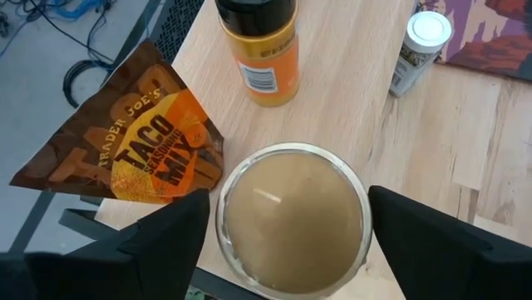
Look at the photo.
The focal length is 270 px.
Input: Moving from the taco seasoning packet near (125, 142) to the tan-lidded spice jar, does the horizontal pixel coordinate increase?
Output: yes
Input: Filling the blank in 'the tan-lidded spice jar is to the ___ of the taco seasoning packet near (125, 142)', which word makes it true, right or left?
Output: right
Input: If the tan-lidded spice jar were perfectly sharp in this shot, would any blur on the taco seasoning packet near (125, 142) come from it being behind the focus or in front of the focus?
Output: behind the focus
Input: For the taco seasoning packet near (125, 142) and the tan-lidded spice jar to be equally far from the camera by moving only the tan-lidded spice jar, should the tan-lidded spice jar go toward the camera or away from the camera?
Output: away from the camera
